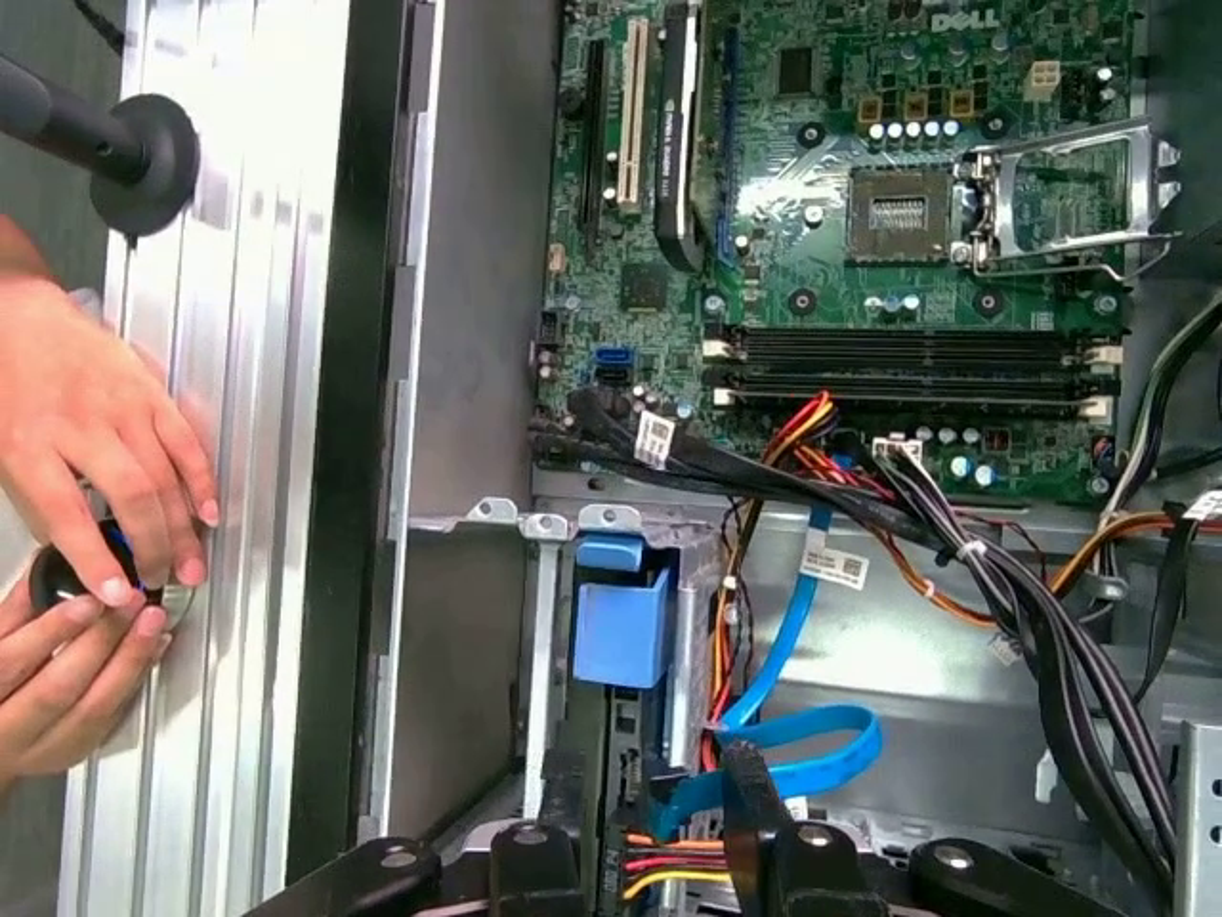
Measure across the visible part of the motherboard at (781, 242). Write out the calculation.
Physical size ≈ 24.2 cm
Opposite edges: (550, 235), (1129, 254)
Size in pixels = sqrt((1129 - 550)^2 + (254 - 235)^2) = 579 px
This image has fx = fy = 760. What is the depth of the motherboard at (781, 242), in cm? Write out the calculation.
Depth = focal length * physical size / size in pixels = 760 * 24.2 / 579 = 31.8 cm
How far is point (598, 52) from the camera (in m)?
0.352
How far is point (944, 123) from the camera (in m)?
0.315
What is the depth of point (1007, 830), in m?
0.316
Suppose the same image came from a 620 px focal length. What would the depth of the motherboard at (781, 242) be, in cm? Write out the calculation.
Depth = focal length * physical size / size in pixels = 620 * 24.2 / 579 = 25.9 cm
